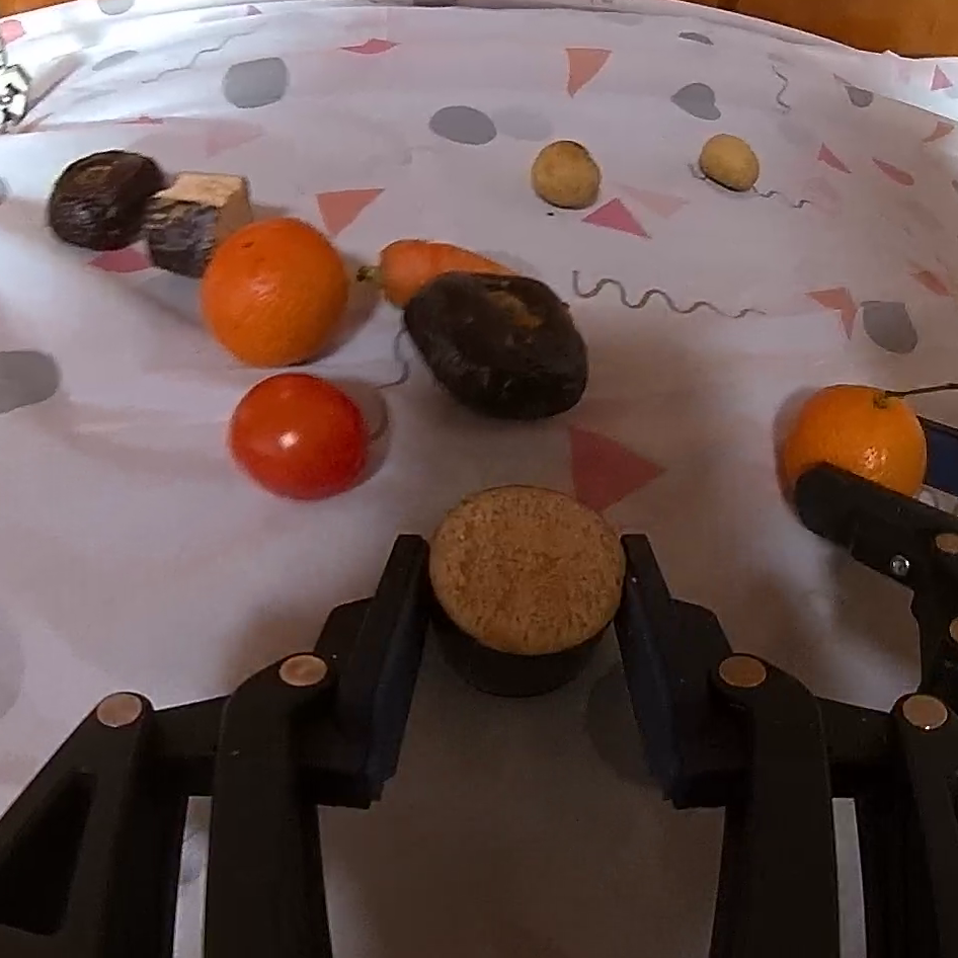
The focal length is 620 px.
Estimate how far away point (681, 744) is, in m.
0.068
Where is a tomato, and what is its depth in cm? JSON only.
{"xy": [300, 435], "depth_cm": 12.1}
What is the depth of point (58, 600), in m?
0.102
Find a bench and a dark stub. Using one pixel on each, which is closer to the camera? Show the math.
Bench: pixel (726, 329), depth ≈ 20.2 cm
Dark stub: pixel (526, 584), depth ≈ 10.3 cm
Compare the depths: 10.3 < 20.2
Closer: dark stub
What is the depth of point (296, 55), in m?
0.248
